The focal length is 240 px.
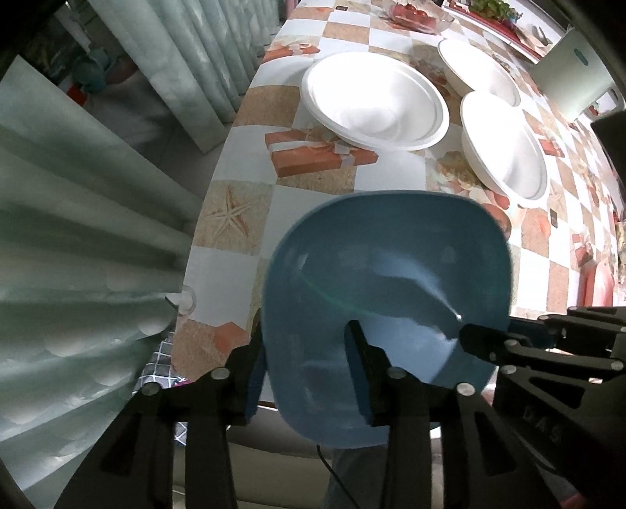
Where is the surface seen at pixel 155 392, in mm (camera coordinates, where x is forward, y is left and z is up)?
(65, 54, -45)

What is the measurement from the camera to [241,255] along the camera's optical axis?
0.698 ft

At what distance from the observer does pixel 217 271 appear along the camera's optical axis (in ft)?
0.698

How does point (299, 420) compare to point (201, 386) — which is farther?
point (299, 420)

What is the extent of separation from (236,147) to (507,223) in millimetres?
310

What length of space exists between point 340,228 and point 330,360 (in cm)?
7.4

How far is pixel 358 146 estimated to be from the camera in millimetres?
212

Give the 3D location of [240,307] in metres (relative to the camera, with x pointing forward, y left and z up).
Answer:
(0.208, 0.060, -0.037)

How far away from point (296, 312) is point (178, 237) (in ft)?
2.154

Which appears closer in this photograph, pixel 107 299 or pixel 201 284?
pixel 201 284

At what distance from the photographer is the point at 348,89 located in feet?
0.666

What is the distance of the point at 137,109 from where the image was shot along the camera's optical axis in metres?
0.890

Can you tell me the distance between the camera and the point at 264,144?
223 millimetres

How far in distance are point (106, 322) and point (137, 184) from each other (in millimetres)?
314

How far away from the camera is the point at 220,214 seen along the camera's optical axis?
218 mm

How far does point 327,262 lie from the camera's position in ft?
0.407

